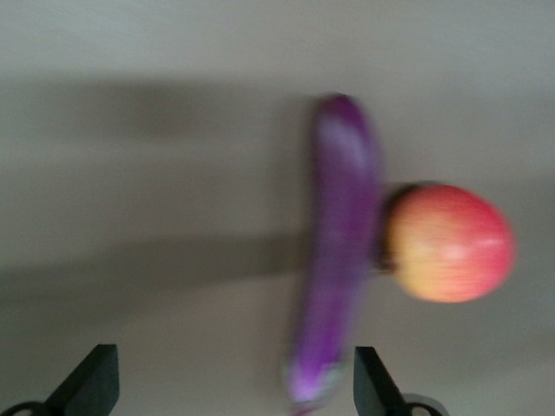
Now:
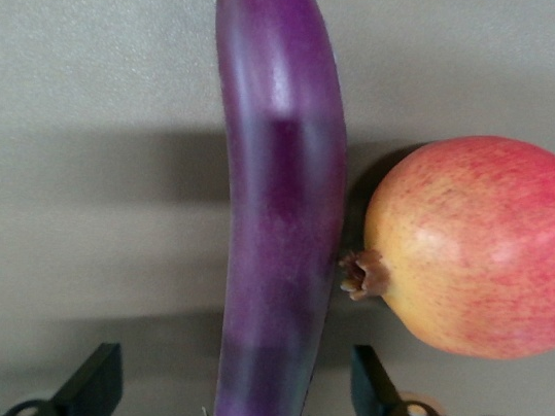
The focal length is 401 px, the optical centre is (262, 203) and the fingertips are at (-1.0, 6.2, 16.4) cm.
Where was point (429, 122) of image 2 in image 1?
[415, 174]
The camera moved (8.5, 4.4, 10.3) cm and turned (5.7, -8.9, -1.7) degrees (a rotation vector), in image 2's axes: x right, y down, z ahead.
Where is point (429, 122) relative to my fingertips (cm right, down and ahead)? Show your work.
In image 1: (415, 174)
Lens distortion: small
Corrected for the turn = (415, 174) rotated by (-5.7, 8.9, 1.7) degrees = (491, 219)
Parallax in y = 219 - 122 = 97 px
Pixels from centre = 219 - 203 = 16 px
Depth = (focal length · move down - pixels from centre · move ahead) / parallax = (401 · 4.4 - 16 · 10.3) / 97 = (1764.4 - 164.8) / 97 = 1599.6 / 97 = 16.5 cm
Right of the camera = (x - centre x) · depth / focal length = (429 - 262) · 16.5 / 401 = 6.9 cm
Down from the camera = (y - centre y) · depth / focal length = (122 - 203) · 16.5 / 401 = -3.3 cm
Offset = (right, down, depth) - fingertips = (6.9, -3.3, 16.5) - (-1.0, 6.2, 16.4) = (7.9, -9.5, 0.1) cm
Is that point where the fingertips would close? no
